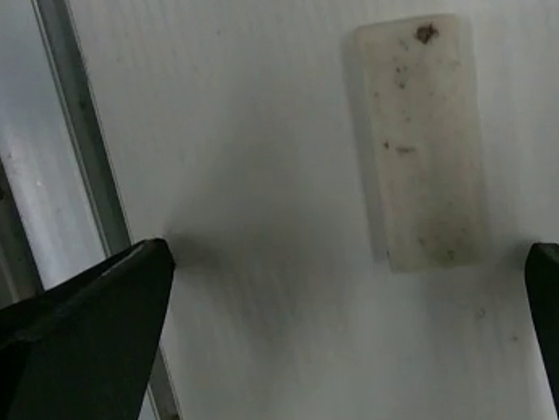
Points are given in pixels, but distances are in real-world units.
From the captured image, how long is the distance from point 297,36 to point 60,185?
0.07 m

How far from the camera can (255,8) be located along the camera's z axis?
0.442ft

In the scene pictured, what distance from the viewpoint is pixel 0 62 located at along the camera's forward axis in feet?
0.48

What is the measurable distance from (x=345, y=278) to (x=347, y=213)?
0.055ft

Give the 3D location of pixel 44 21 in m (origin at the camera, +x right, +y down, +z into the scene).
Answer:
(-0.051, -0.041, 0.143)

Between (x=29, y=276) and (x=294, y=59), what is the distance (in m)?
0.09

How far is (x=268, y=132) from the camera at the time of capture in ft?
0.47

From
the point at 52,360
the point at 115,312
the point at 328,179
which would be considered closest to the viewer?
the point at 52,360

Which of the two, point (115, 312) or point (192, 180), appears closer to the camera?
point (115, 312)

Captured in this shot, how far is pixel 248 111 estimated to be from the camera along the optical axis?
0.468ft

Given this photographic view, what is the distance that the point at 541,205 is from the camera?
0.14m

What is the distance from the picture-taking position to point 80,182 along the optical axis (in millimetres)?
156

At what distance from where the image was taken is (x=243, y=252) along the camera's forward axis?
0.15 m

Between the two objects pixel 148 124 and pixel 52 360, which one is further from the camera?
pixel 148 124

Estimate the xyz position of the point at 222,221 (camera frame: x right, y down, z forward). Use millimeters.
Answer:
(-13, 2, 153)

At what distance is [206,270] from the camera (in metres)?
0.16

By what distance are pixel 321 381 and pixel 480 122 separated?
0.08m

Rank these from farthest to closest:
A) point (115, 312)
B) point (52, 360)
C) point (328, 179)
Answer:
point (328, 179) → point (115, 312) → point (52, 360)

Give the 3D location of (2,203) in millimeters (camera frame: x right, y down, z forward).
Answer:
(-67, -2, 163)

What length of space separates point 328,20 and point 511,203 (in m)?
0.06

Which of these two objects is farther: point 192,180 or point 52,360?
point 192,180

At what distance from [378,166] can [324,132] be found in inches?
0.56

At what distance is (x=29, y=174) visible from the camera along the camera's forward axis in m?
0.16
